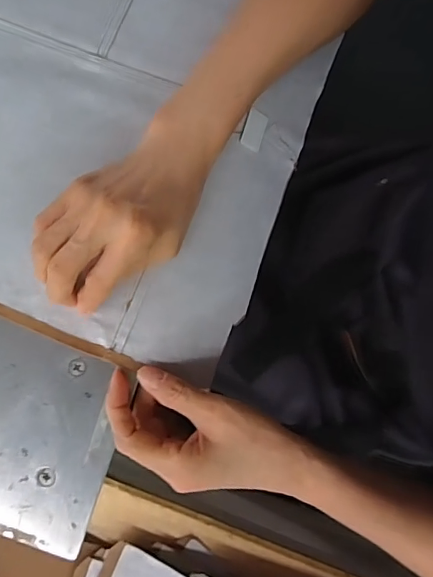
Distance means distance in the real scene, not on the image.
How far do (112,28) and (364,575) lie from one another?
52.3 cm

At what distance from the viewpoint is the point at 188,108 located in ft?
1.004

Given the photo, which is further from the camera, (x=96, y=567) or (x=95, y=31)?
(x=96, y=567)

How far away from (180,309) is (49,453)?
5.21 inches

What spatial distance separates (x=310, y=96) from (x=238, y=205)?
5.11 inches

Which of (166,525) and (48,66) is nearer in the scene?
(48,66)

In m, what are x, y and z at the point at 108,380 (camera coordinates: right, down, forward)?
(-0.077, 0.062, 0.329)

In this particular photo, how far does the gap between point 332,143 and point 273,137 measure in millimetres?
259

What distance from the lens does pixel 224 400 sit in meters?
0.313

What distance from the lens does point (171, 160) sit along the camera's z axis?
0.298 metres

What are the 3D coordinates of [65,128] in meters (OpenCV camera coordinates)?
(-0.115, -0.122, 0.337)

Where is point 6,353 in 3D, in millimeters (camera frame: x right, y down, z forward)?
(-148, 44, 323)

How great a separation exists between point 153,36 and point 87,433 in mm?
303

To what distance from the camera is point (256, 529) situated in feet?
1.524

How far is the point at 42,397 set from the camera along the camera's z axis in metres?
0.325

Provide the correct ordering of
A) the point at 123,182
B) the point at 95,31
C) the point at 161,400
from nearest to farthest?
the point at 123,182 → the point at 161,400 → the point at 95,31

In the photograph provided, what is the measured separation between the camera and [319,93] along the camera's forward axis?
1.327 feet

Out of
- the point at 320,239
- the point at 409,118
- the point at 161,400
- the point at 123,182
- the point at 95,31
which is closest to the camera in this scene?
the point at 123,182

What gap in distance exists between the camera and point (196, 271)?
1.131 feet

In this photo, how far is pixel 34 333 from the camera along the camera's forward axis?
1.066ft

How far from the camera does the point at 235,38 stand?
0.303 meters

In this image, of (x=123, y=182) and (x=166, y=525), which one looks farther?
(x=166, y=525)

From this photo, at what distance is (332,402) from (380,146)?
30.1cm
